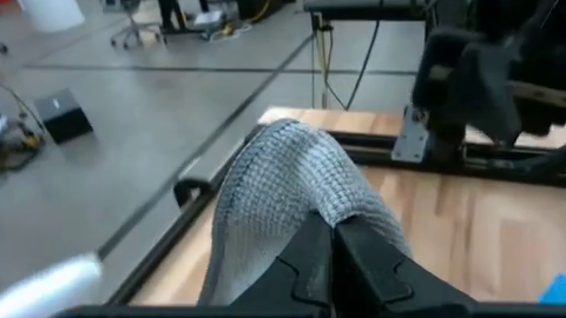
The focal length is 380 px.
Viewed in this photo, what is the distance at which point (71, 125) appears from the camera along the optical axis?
2.921 metres

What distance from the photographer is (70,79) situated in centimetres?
406.6

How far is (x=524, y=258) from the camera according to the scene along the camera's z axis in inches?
18.09

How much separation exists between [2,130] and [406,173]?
10.960 ft

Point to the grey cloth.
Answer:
[298,218]

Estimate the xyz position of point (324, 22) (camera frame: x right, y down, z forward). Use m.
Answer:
(0.130, -0.421, 1.175)

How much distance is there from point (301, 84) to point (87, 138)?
1.682 m

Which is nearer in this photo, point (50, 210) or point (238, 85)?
point (50, 210)

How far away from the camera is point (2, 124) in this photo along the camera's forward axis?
302.9 cm

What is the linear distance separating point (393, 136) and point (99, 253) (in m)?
1.688

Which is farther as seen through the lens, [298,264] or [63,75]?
[63,75]

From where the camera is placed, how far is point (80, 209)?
2.207 meters

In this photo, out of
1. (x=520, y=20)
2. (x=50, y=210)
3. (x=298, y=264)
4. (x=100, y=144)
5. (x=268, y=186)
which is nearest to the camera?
(x=298, y=264)

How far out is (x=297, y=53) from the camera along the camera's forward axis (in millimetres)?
3572

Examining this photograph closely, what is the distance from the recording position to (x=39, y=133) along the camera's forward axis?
306.0cm

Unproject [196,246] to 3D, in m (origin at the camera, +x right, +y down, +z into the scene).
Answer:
(-0.131, 0.133, 0.583)

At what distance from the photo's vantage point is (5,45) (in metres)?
5.315

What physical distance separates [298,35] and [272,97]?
4.425ft
